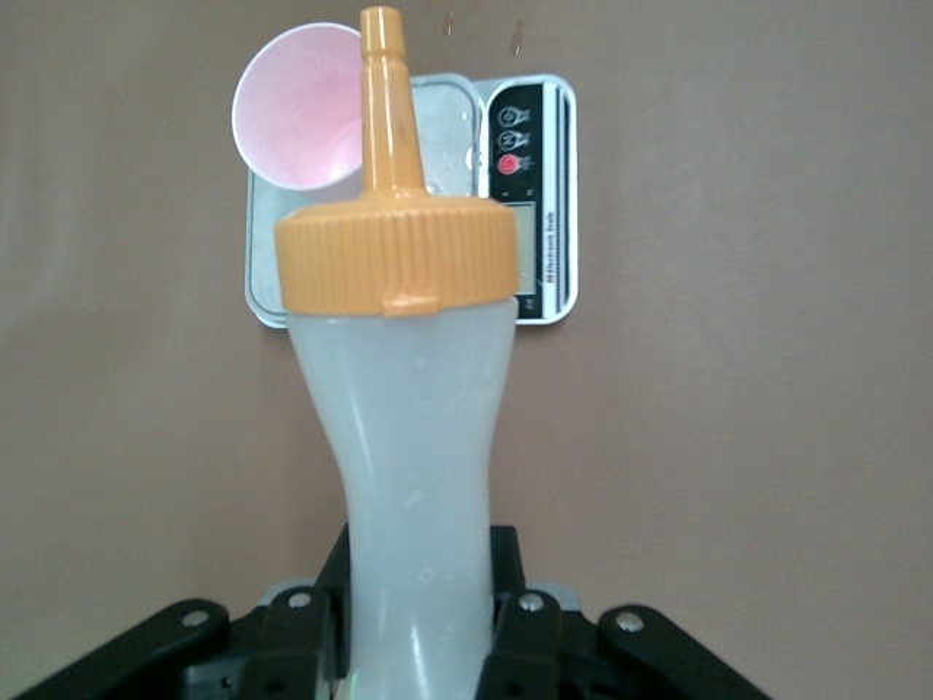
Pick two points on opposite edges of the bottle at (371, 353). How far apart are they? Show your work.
True span: about 4.3 cm
Edge pixels: (296, 353), (509, 353)
Span in the image = 509 - 296 = 213 px
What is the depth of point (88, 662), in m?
0.097
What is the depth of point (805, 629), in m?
0.307
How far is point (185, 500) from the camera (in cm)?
38.6
